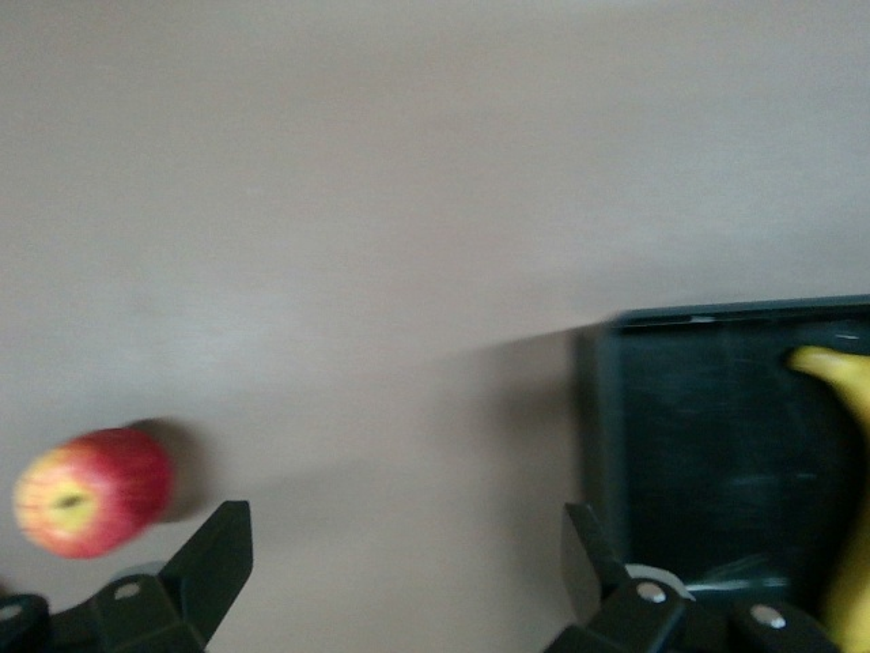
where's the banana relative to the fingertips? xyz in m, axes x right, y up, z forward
(0.259, 0.027, 0.162)
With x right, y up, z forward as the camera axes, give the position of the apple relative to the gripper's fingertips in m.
(-0.182, -0.028, 0.126)
